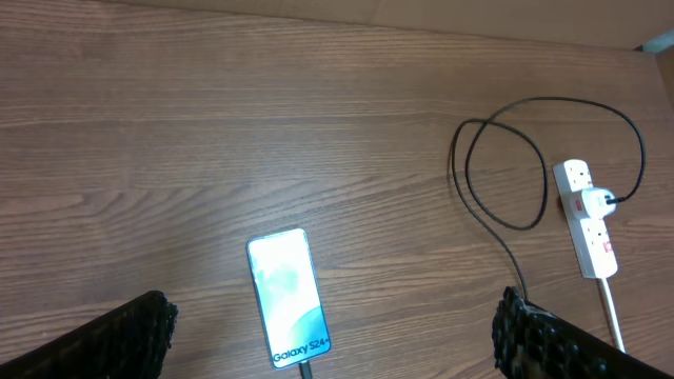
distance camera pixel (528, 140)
619 millimetres

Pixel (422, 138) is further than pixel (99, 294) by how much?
176 millimetres

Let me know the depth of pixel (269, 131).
473 millimetres

